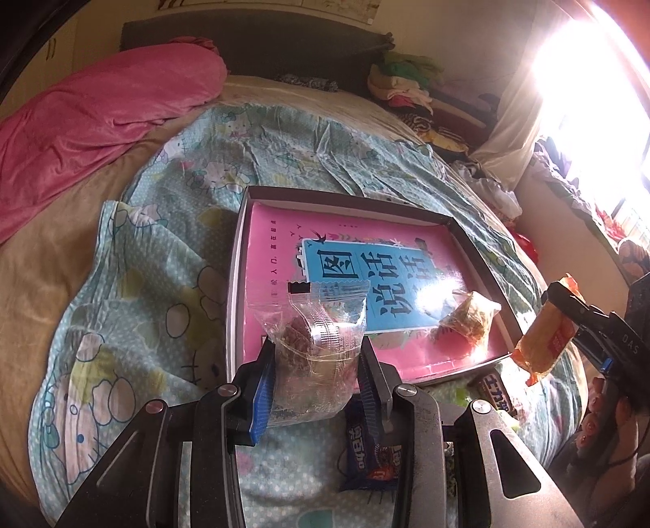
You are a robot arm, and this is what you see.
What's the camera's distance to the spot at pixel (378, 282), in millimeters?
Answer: 255
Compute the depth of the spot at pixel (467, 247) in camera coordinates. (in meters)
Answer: 0.315
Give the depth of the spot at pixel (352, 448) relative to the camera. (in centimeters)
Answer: 14.4
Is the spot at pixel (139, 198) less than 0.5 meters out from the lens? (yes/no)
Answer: yes
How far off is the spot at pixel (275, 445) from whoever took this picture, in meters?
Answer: 0.133
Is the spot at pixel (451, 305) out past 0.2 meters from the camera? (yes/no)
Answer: yes
